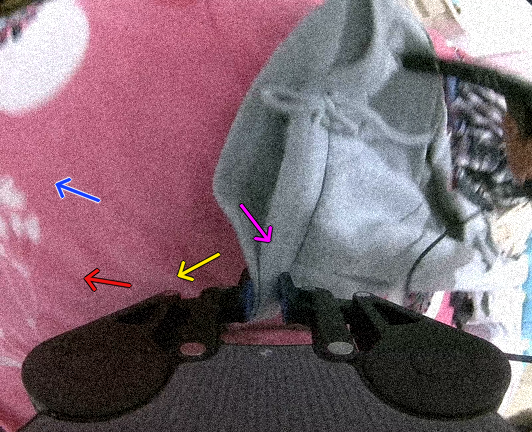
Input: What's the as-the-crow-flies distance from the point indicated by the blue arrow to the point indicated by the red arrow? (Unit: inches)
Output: ~2.4 inches
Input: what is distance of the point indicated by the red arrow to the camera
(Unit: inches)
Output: About 4.7 inches.
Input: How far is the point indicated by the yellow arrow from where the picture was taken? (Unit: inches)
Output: Estimated at 6.0 inches.
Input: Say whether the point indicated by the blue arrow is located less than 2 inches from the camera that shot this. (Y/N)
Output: N
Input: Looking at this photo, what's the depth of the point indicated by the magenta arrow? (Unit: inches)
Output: Somewhere near 5.1 inches.
